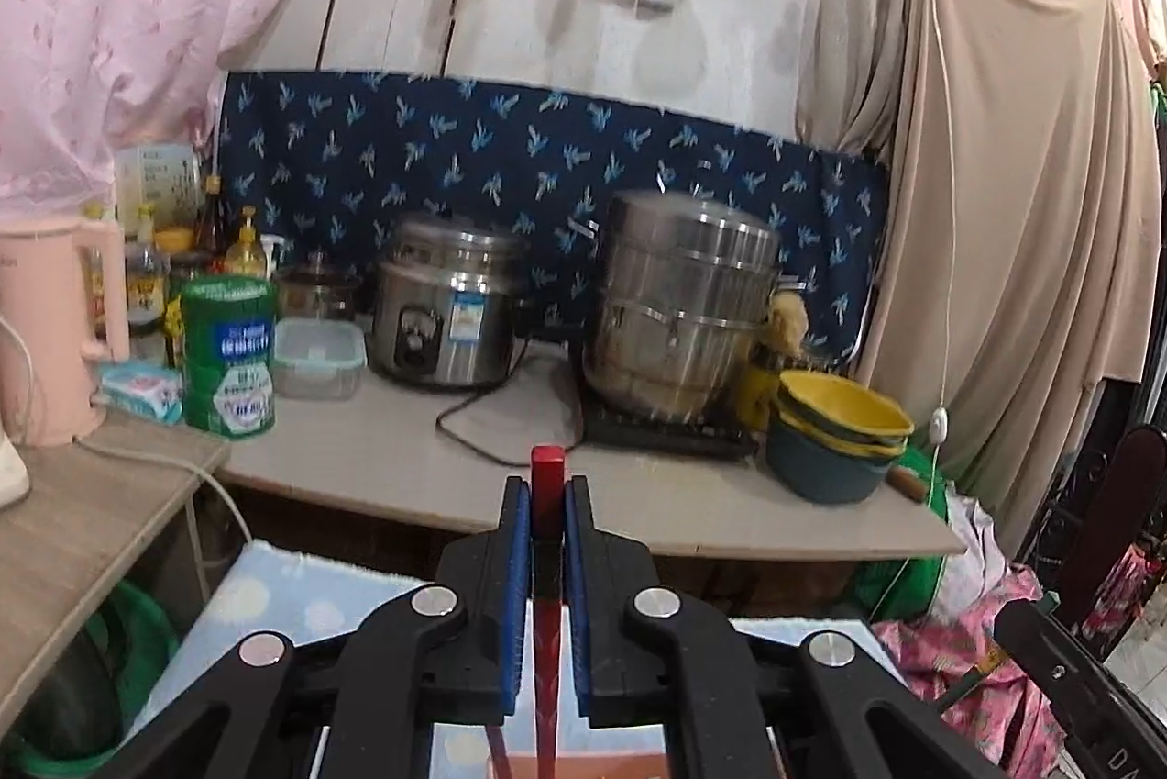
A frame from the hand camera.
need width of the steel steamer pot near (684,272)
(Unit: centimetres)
25.1 cm
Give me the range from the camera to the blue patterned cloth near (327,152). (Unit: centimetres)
104.0 cm
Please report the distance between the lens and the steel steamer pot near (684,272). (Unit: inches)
29.6 in
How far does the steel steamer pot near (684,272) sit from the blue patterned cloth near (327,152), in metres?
0.753 m
